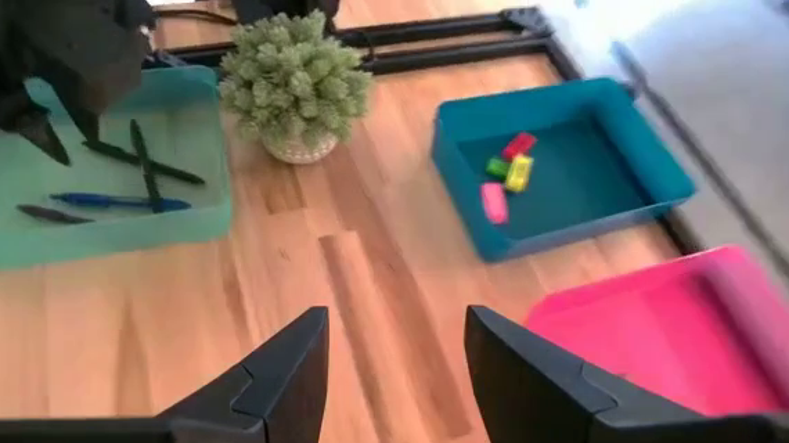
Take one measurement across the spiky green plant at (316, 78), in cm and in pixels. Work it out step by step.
Actual span: about 14.7 cm
Opposite edges: (225, 72), (369, 82)
Span in the image = sqrt((369 - 225)^2 + (82 - 72)^2) = 144 px
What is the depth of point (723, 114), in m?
2.010
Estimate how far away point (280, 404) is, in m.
0.061
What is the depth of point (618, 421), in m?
0.057
